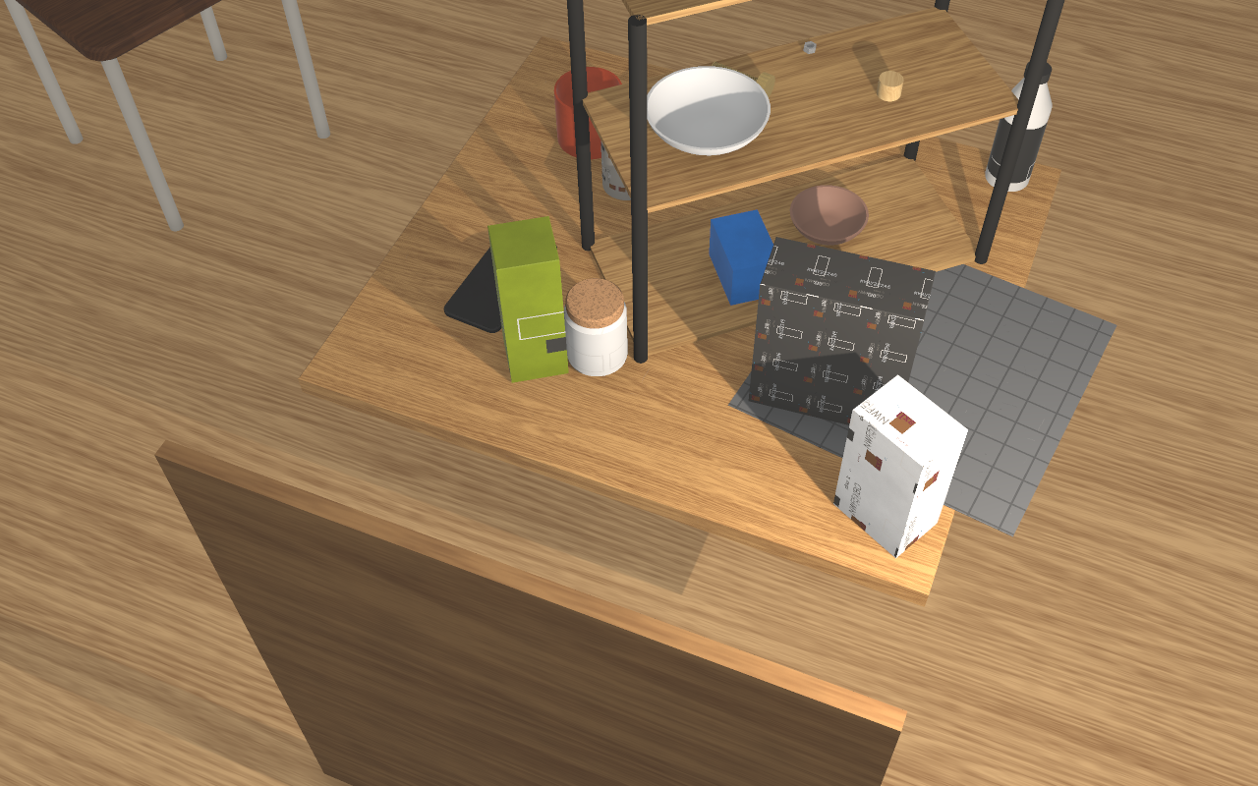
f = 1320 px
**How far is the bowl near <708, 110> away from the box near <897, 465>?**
0.44 meters

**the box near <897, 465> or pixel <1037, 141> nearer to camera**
The box near <897, 465>

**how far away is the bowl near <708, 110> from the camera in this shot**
1.42 meters

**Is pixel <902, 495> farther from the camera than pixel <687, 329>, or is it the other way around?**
Pixel <687, 329>

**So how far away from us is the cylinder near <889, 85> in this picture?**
1.42 meters

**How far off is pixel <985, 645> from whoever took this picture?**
2.11 meters

